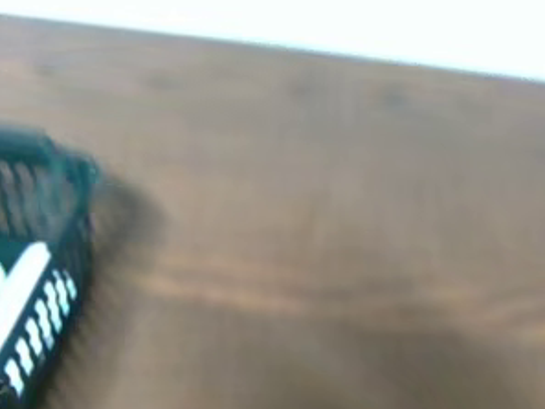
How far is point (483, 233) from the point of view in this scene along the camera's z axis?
1.524 feet

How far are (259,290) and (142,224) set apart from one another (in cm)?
10.4

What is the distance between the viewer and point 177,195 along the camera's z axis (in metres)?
0.469

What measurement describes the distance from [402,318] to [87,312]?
209 mm

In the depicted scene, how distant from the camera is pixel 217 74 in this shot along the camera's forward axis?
58.9 centimetres

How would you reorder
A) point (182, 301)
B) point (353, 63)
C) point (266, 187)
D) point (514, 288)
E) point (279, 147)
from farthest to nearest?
point (353, 63)
point (279, 147)
point (266, 187)
point (514, 288)
point (182, 301)

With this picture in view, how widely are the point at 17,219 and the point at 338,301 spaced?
22.2 centimetres

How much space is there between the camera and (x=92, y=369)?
0.361 m

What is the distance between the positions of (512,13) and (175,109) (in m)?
0.347

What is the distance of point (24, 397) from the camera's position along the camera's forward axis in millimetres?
327

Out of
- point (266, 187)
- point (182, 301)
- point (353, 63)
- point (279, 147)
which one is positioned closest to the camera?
point (182, 301)

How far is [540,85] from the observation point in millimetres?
624

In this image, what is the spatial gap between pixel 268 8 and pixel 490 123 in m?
0.248

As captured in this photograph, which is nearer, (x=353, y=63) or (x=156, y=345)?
(x=156, y=345)

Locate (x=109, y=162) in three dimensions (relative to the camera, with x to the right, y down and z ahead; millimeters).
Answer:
(-132, -34, 488)

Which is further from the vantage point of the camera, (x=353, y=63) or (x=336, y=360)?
(x=353, y=63)

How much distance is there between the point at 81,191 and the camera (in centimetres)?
34.7

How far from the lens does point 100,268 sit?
0.413 m

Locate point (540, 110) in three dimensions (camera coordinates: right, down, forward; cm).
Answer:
(27.1, -9.4, 59.1)

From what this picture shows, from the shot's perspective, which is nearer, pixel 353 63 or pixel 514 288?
pixel 514 288

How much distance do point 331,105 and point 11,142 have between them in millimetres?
301

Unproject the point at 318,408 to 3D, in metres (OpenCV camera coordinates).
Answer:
(0.028, 0.122, 0.353)

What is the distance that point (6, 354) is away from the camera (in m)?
0.295
